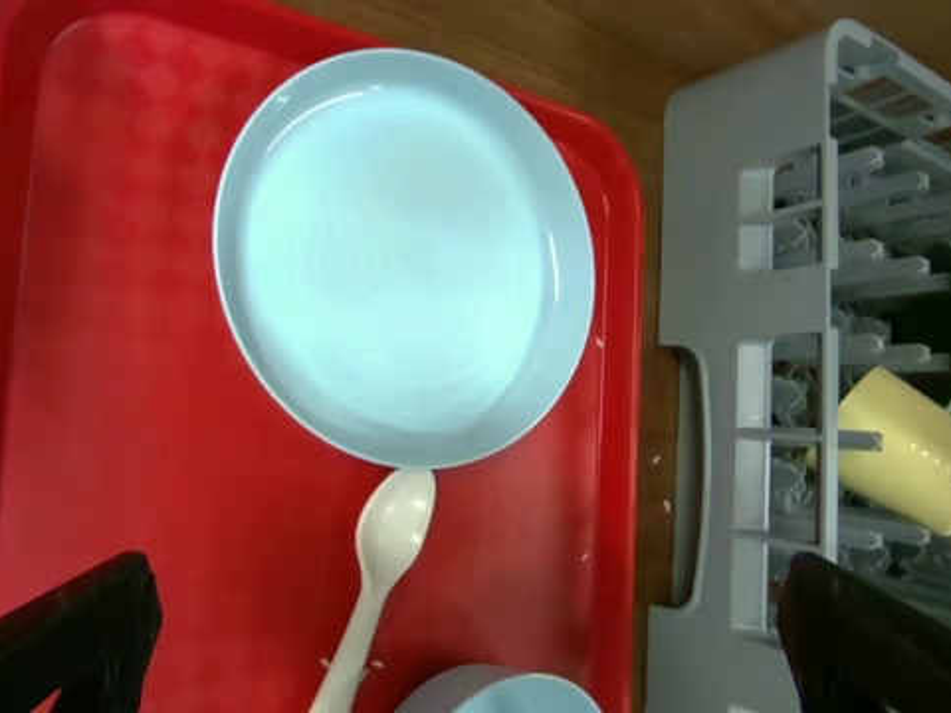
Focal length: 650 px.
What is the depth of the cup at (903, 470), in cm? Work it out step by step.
Actual size ≈ 6.4 cm
Endpoints: (880, 504), (946, 410)
Size in the image = √((946 − 880)² + (504 − 410)²) = 115 px
Distance from the camera = focal length × actual size / size in the image = 650 × 6.4 / 115 = 36.2 cm
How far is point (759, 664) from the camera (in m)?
0.317
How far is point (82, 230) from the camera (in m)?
0.233
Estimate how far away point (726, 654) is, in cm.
33.2
